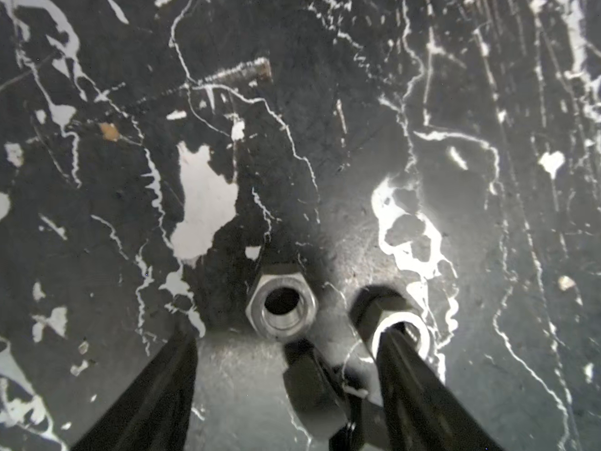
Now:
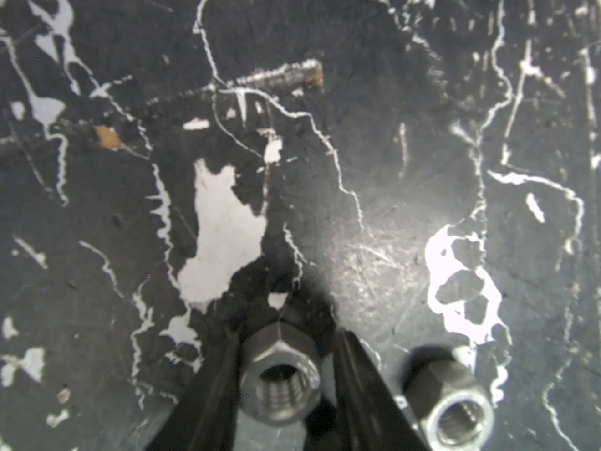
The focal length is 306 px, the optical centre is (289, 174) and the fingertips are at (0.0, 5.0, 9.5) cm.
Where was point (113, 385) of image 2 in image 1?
[123, 336]
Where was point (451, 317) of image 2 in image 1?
[401, 257]
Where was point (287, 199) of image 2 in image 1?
[252, 167]
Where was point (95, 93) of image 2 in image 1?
[98, 98]
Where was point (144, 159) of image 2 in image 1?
[138, 145]
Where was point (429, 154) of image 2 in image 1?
[363, 122]
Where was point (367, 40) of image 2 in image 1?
[302, 39]
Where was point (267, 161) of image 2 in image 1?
[234, 139]
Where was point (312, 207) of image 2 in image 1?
[273, 172]
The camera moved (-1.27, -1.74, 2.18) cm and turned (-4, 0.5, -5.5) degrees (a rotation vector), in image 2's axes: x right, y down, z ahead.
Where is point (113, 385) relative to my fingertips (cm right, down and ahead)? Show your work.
In image 1: (123, 336)
Lens distortion: small
With the camera's turn undone = (123, 336) rotated by (4, -0.5, 5.5) degrees = (111, 294)
Parallax in y = 294 - 385 = -91 px
Pixels from centre = 294 - 174 = 120 px
Depth = (focal length · move down - pixels from centre · move ahead) / parallax = (306 · (-1.74) - 120 · 2.18) / (-91) = (-532.44 - 261.6) / (-91) = -794.04 / (-91) = 8.7 cm
Right of the camera ≈ -5.0 cm
Down from the camera ≈ 5.6 cm
Offset = (right, down, depth) - fingertips = (-5.0, 5.6, 8.7) - (0.0, 5.0, 9.5) = (-5.0, 0.6, -0.8) cm
Is that point where the fingertips would close? no
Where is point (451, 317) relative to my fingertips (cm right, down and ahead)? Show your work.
In image 1: (401, 257)
Lens distortion: small
With the camera's turn undone = (401, 257) rotated by (4, -0.5, 5.5) degrees = (389, 244)
Parallax in y = 244 - 317 = -73 px
Pixels from centre = 244 - 174 = 70 px
Depth = (focal length · move down - pixels from centre · move ahead) / parallax = (306 · (-1.74) - 70 · 2.18) / (-73) = (-532.44 - 152.6) / (-73) = -685.04 / (-73) = 9.4 cm
Right of the camera ≈ 5.0 cm
Down from the camera ≈ 4.1 cm
Offset = (right, down, depth) - fingertips = (5.0, 4.1, 9.4) - (0.0, 5.0, 9.5) = (5.0, -0.9, -0.1) cm
Is that point where the fingertips would close? maybe
